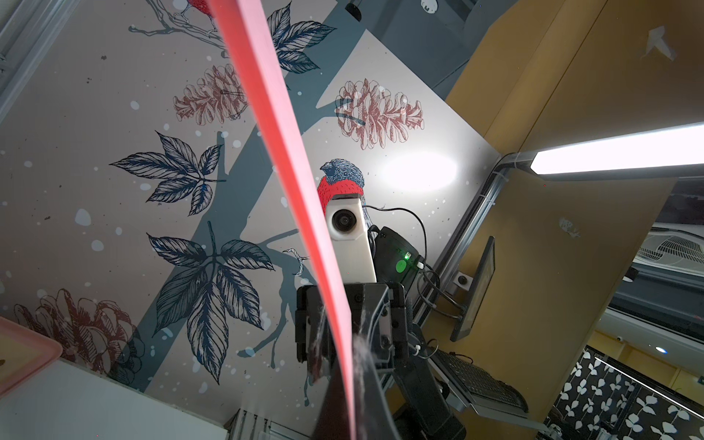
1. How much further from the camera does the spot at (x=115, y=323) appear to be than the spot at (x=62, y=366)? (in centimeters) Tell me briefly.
Looks like 7.3 centimeters.
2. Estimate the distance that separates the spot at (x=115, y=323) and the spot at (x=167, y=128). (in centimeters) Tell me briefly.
roughly 42.7 centimeters
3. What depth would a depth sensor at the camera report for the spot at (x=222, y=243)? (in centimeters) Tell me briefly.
The camera is 58.9 centimeters from the spot at (x=222, y=243).
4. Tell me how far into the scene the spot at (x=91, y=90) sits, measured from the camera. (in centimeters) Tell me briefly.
50.7 centimeters.
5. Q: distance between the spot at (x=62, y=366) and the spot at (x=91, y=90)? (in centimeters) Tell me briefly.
It's about 51.9 centimeters.
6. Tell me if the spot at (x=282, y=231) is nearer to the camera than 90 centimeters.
Yes.
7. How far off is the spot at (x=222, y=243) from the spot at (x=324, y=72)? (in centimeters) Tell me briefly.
Straight line: 45.7 centimeters.
